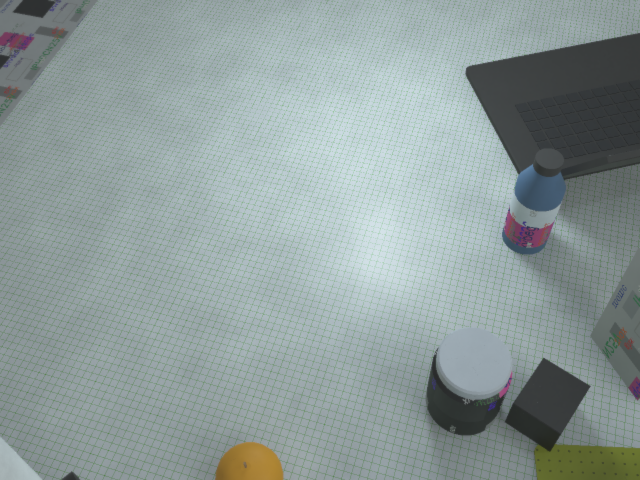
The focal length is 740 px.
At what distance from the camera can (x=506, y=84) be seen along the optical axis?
1.05 metres

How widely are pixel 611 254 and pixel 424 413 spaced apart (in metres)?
0.31

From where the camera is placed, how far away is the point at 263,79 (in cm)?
109.0

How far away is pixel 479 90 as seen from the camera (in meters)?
1.04

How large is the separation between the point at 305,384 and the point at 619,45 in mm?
701

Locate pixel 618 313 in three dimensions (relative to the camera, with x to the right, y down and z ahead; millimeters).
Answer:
(306, 75, 754)

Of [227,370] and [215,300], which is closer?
[227,370]

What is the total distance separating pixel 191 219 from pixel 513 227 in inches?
15.71

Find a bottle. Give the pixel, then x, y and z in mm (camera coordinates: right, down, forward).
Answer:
(535, 203), at (238, -40, 814)

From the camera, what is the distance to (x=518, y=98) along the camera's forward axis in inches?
40.59

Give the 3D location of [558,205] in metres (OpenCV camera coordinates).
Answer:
(0.267, -0.039, 0.825)

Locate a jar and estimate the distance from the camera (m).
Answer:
(468, 381), 0.687 m

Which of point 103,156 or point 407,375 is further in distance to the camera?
point 103,156

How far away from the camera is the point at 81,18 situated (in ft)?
7.50

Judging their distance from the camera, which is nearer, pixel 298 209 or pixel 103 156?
pixel 298 209

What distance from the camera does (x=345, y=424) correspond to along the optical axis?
773 mm

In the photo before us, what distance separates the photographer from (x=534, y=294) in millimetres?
858

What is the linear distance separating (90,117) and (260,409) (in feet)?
1.71

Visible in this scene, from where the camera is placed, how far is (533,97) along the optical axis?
40.60 inches
